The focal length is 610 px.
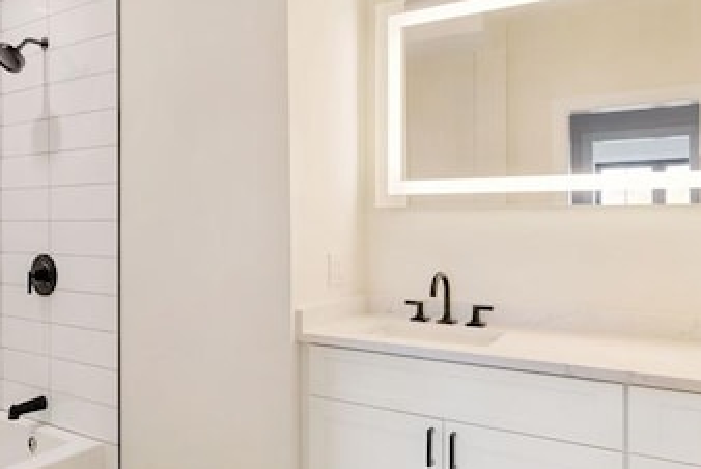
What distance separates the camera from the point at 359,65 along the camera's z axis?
254 cm

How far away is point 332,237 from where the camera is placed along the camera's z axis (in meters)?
2.33

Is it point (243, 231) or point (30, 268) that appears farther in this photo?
point (30, 268)

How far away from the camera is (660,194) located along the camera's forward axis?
2.14m

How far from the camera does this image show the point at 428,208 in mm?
2451

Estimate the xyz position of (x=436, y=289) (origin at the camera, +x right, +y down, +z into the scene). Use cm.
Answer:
(30, 21, 241)

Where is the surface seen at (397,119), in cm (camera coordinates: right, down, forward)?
(16, -45, 250)

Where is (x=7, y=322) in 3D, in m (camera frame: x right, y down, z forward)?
(-1.69, 0.44, 2.77)

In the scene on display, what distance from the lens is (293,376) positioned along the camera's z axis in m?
2.07

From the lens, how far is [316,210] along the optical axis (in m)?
2.22

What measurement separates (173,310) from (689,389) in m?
1.61

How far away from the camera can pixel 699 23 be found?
2125 millimetres

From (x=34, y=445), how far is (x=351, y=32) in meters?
2.23

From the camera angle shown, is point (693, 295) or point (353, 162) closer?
point (693, 295)

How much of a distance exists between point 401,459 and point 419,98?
52.9 inches

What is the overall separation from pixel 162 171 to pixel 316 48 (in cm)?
74

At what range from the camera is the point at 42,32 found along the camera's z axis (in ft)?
8.65

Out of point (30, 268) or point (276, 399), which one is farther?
point (30, 268)

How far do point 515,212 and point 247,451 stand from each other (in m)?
1.28

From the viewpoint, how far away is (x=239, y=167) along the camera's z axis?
2.15 meters

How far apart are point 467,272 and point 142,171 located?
4.33 feet
